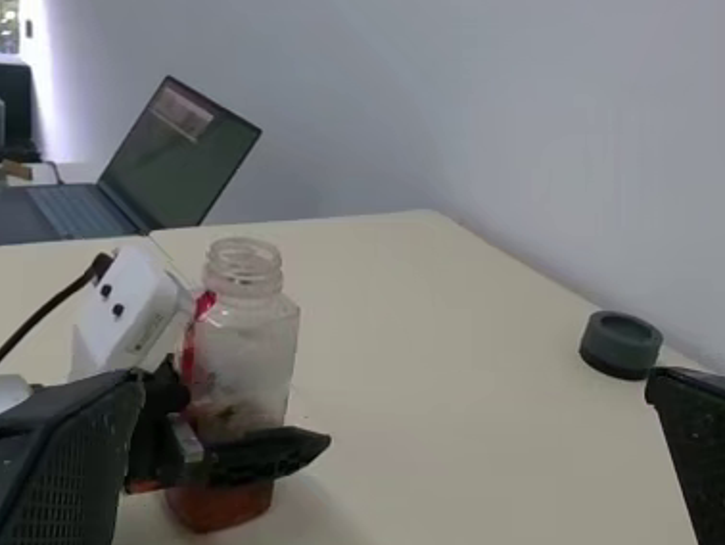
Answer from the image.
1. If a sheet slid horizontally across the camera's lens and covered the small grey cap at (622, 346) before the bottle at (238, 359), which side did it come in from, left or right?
right
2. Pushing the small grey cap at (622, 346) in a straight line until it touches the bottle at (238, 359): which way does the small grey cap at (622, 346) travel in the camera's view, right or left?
left
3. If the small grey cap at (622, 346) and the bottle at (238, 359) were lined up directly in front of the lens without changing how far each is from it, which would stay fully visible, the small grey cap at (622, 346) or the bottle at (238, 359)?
the bottle
